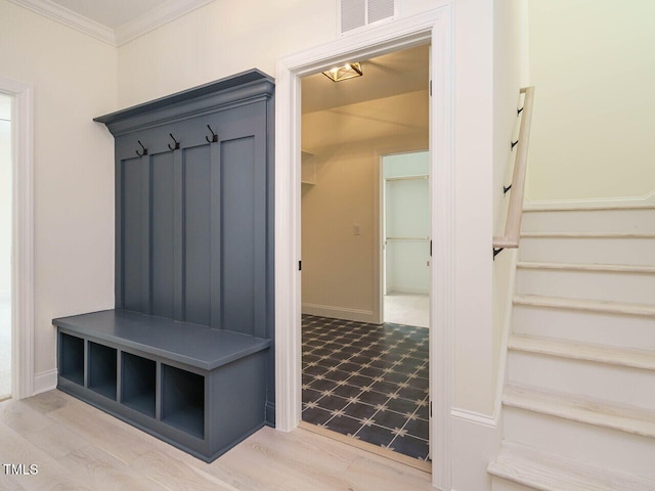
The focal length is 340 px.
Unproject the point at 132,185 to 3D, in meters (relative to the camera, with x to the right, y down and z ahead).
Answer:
(-1.69, -0.52, 2.94)

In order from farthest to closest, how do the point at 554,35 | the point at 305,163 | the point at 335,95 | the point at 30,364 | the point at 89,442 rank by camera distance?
the point at 305,163 > the point at 335,95 > the point at 554,35 > the point at 30,364 > the point at 89,442

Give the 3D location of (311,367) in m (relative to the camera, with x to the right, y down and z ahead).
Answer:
(-0.14, 1.10, 3.04)

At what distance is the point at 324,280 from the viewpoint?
4973 millimetres

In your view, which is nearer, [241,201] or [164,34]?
[241,201]

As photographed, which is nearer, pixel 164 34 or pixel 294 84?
pixel 294 84

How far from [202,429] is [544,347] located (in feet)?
6.26

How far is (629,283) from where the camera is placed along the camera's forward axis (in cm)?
189

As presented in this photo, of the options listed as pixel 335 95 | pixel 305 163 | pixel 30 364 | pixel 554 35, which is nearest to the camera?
pixel 30 364

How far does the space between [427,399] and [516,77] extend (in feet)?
8.06

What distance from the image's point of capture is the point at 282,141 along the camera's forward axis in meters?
2.08

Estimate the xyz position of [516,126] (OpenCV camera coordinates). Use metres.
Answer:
(1.43, -0.90, 2.56)

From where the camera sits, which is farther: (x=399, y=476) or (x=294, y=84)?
(x=294, y=84)

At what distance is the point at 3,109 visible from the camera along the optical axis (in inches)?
147

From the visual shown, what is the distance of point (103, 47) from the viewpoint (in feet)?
9.81

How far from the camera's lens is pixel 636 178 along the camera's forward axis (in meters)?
2.90

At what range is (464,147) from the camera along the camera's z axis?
154cm

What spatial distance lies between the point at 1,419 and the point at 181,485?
1500 mm

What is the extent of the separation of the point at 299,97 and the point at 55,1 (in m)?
2.13

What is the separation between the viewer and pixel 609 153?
2998 millimetres

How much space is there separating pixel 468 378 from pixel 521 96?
8.09 ft

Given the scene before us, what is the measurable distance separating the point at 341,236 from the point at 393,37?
324 cm

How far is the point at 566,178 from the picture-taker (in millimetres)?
3184
